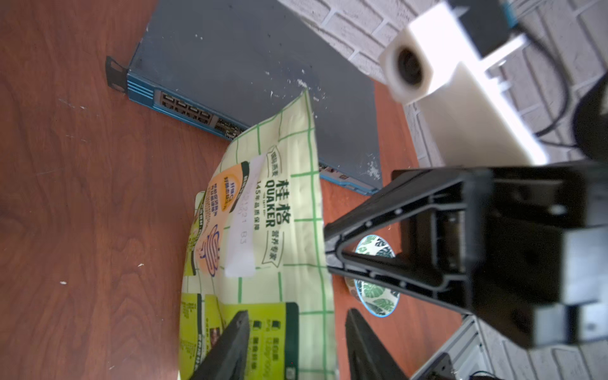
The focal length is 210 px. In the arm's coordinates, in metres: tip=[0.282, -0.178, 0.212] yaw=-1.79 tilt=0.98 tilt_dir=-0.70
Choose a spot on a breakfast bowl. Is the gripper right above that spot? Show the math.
Breakfast bowl: pixel (378, 295)
Going straight down, the gripper lands at: (298, 316)
Error right in the picture ≈ 0.287 m
Error up in the picture ≈ -0.008 m, ignoring height (the point only appears above the landing spot because of the viewpoint)
Picture right, in the arm's axes = (cos(yaw), sin(yaw)) = (cos(-1.79), sin(-1.79)) = (-0.217, -0.976)
Picture up, in the arm's axes = (-sin(yaw), cos(yaw)) = (0.976, -0.217)
Move = error right × picture right + error up × picture up = 0.287 × (-0.217, -0.976) + (-0.008) × (0.976, -0.217) = (-0.070, -0.278) m
Goal = tip + move = (0.282, -0.178) + (-0.070, -0.278) = (0.212, -0.456) m
Length of the move = √((-0.070)² + (-0.278)²) = 0.287 m
Lined up (within 0.02 m)? 0.287 ≥ 0.02, so no
